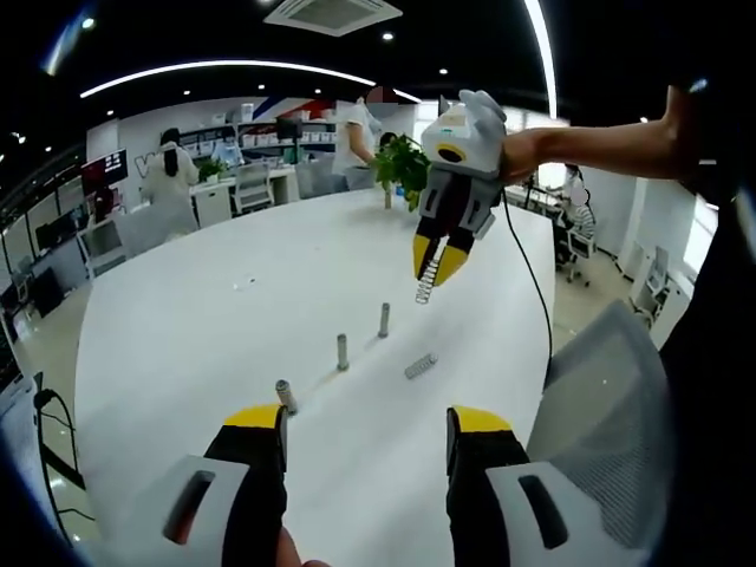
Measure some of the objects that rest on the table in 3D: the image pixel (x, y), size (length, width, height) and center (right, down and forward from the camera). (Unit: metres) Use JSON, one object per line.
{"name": "small metal cylinder", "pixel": [343, 357], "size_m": [0.013, 0.009, 0.054], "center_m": [-0.045, 0.093, 0.305]}

